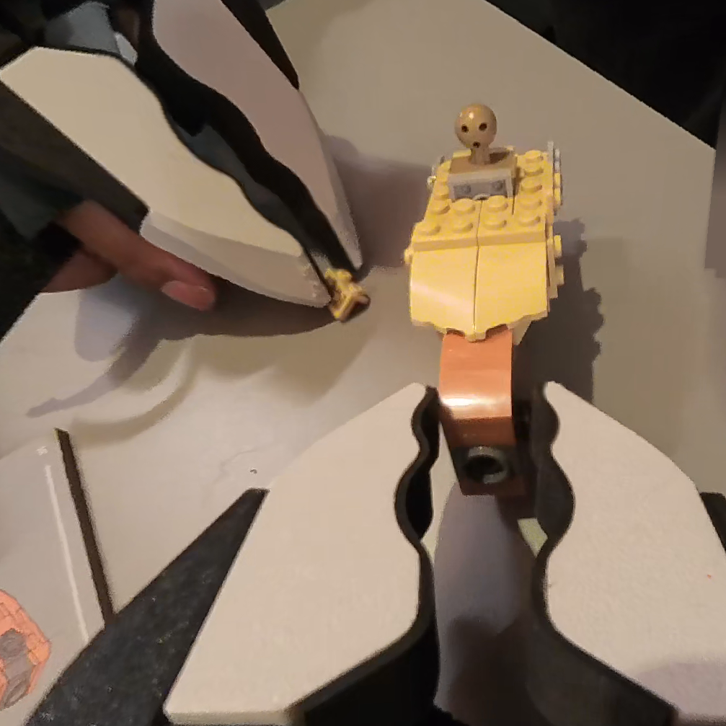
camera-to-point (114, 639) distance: 2.9 inches
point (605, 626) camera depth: 2.5 inches
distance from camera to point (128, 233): 7.9 inches
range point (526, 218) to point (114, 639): 4.5 inches
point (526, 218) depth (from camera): 5.3 inches
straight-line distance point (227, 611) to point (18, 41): 6.1 inches
